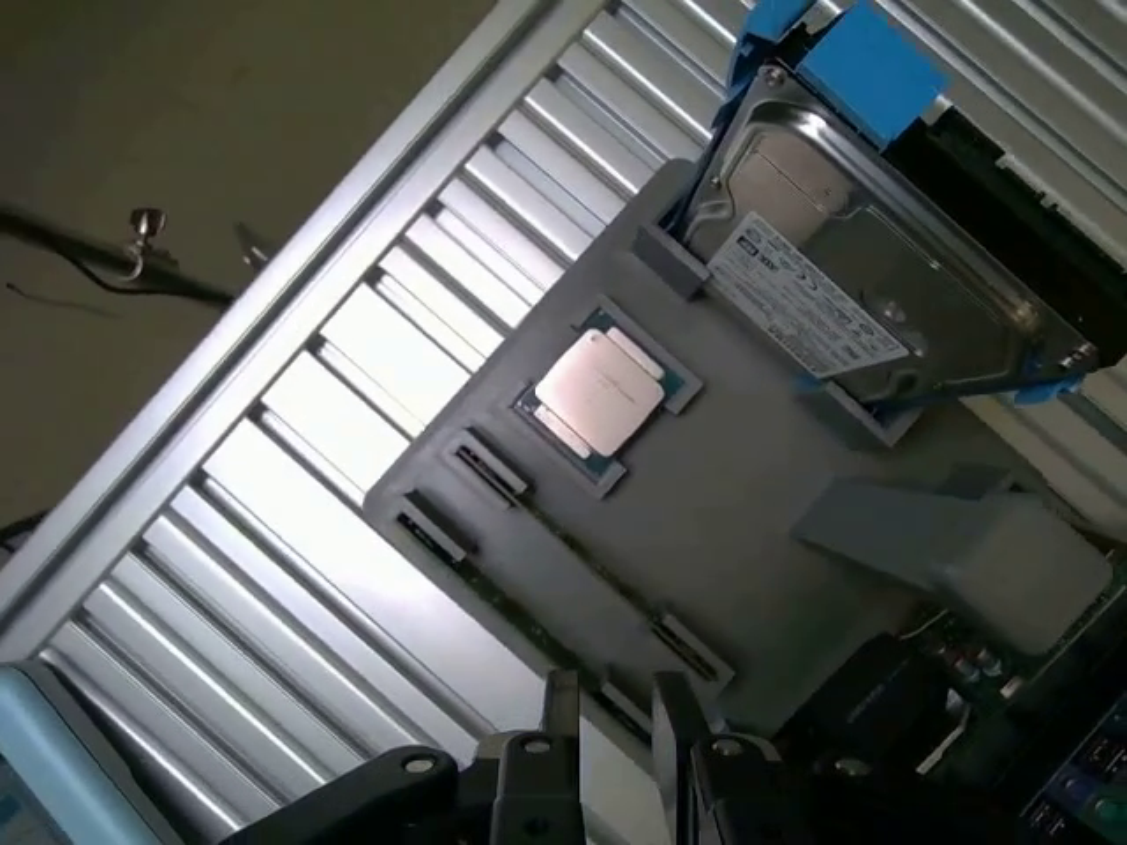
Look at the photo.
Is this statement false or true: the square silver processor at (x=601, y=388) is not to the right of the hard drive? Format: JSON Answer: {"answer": "true"}
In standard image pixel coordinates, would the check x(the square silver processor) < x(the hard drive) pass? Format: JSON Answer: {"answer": "yes"}
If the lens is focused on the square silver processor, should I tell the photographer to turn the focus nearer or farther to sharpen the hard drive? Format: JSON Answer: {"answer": "nearer"}
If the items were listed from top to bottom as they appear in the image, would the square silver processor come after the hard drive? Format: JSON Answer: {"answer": "yes"}
